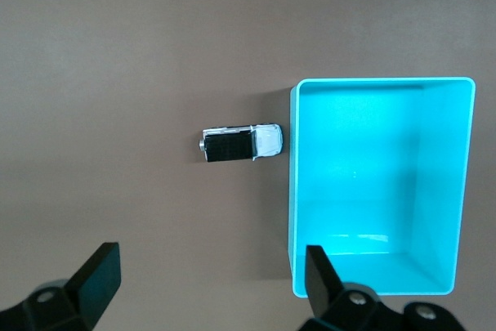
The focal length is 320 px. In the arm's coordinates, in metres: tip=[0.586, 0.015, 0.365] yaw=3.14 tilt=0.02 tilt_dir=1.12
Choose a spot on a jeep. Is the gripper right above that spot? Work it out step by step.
Jeep: pixel (240, 145)
Spot straight below the gripper: (229, 145)
Gap right in the image ~ 0.017 m
Gap up in the image ~ 0.000 m
Image right, in the arm's axes = (cos(yaw), sin(yaw)) = (cos(3.14), sin(3.14)) = (-1.000, 0.002)
Image up, in the arm's axes = (-sin(yaw), cos(yaw)) = (-0.002, -1.000)
Move = gap right * image right + gap up * image up = 0.017 * (-1.000, 0.002) + 0.000 * (-0.002, -1.000) = (-0.017, 0.000) m
New position = tip + move = (0.586, 0.015) + (-0.017, 0.000) = (0.569, 0.015) m
Distance to move = sqrt((-0.017)**2 + 0.000**2) = 0.017 m
Lined up (within 0.02 m)? 0.017 < 0.02, so yes
